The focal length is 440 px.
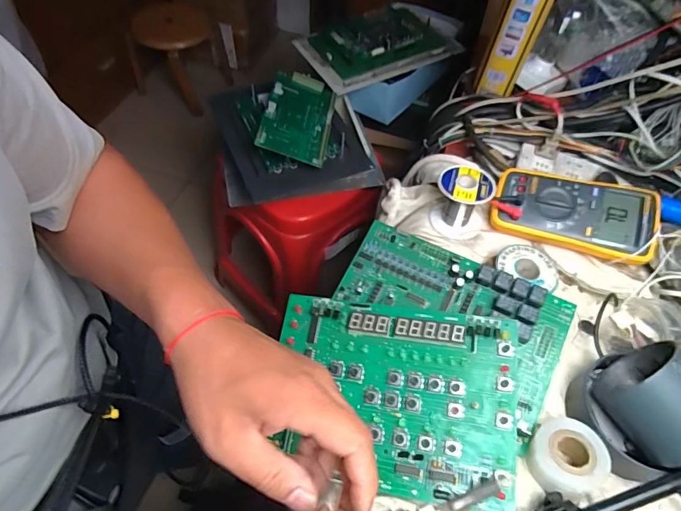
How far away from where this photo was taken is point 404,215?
571mm

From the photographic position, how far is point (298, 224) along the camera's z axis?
82.2 cm

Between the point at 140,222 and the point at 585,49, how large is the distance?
72.0cm

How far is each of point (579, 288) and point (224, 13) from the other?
1.508 m

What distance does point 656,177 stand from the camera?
22.63 inches

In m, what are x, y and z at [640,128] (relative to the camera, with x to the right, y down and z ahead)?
(0.415, -0.176, 0.601)

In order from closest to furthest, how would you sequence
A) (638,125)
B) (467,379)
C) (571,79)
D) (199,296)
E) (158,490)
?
(199,296), (467,379), (638,125), (571,79), (158,490)

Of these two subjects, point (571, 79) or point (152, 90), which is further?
point (152, 90)

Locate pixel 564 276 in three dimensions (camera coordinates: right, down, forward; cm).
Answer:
(26.2, 2.5, 51.0)

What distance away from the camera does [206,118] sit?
1579 mm

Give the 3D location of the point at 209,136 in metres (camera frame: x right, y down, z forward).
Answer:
(-0.484, -0.439, 1.609)

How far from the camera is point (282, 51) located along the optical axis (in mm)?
1916

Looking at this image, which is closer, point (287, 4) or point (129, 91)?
point (129, 91)

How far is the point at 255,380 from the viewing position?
0.243 m

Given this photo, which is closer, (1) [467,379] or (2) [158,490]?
(1) [467,379]

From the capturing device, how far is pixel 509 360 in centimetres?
38.4

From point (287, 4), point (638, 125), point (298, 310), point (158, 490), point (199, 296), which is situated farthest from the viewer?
point (287, 4)

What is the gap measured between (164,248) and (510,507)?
0.330 meters

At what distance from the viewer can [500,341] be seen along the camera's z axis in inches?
15.43

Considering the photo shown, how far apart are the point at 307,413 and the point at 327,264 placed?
65.3cm

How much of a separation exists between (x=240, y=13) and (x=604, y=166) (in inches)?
53.19

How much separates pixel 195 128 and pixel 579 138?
1350 mm

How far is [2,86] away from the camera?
255 mm
